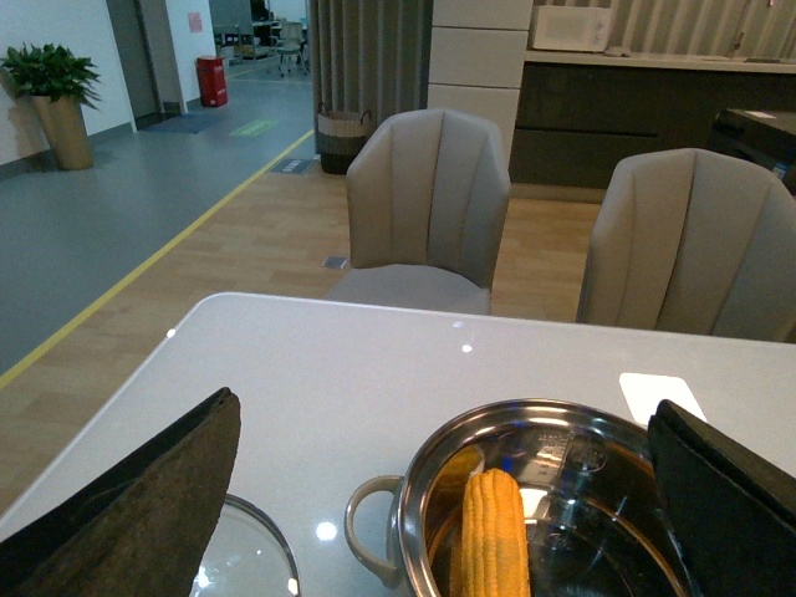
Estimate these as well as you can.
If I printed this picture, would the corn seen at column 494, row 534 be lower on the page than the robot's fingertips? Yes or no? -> Yes.
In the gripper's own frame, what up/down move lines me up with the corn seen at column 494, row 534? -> 0.24 metres down.
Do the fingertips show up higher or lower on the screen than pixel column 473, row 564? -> Higher.
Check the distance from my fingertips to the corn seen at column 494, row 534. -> 0.28 metres.
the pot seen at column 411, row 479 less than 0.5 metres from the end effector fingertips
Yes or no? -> Yes.
